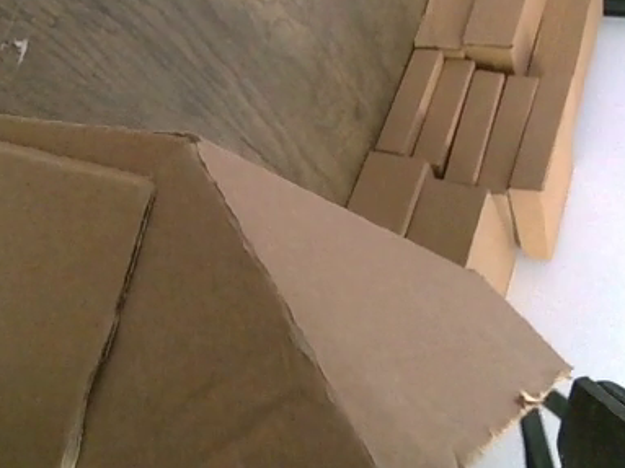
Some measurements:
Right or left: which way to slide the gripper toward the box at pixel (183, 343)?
left
